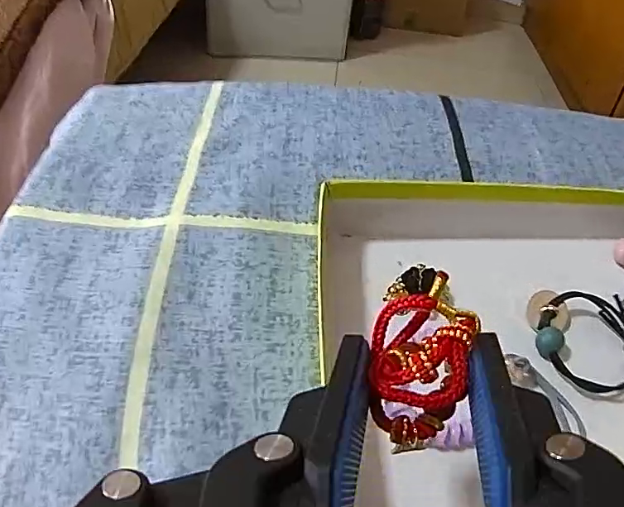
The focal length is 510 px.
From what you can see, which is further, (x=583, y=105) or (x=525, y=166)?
(x=583, y=105)

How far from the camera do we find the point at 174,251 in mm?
238

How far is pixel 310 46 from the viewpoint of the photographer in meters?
1.29

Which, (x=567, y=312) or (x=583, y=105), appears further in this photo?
(x=583, y=105)

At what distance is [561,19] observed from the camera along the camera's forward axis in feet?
3.99

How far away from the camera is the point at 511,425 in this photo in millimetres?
79

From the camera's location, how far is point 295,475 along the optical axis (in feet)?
0.25

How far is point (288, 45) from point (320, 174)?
3.717 feet

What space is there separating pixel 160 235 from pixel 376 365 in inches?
6.36

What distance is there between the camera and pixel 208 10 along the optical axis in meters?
1.21

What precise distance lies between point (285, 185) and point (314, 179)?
0.02 metres

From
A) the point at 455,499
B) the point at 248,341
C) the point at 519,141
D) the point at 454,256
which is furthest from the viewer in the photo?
the point at 519,141

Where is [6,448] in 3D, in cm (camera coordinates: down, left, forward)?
(7.9, 12.8, 16.9)

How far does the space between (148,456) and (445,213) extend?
171 mm

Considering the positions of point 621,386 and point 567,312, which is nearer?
point 621,386

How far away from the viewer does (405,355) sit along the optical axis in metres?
0.11

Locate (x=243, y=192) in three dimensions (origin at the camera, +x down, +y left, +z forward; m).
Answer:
(-0.031, 0.036, 0.264)

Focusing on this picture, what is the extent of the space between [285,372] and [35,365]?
11.0 centimetres

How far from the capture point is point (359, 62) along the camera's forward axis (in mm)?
1329

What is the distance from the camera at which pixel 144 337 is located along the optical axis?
0.21 metres

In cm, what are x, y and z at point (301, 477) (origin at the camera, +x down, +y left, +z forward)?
(3.6, 0.3, 7.7)

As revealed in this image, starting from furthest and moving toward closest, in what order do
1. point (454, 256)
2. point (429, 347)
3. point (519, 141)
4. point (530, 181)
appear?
point (519, 141)
point (530, 181)
point (454, 256)
point (429, 347)

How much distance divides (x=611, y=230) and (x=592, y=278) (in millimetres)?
35
